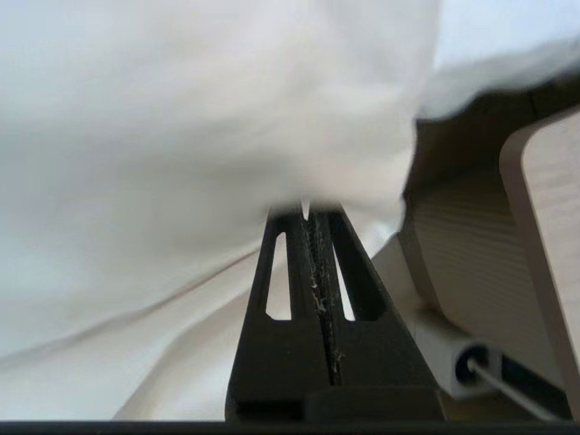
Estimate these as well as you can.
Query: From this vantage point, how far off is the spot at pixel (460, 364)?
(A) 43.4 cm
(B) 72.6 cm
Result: (B)
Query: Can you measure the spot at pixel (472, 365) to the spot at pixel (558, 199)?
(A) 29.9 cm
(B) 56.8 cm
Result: (B)
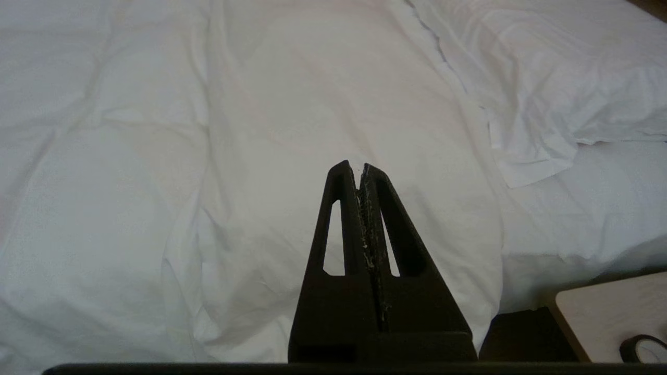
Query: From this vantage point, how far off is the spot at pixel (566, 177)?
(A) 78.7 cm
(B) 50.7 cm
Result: (B)
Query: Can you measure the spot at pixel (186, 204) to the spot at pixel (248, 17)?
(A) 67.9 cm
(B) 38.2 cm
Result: (B)
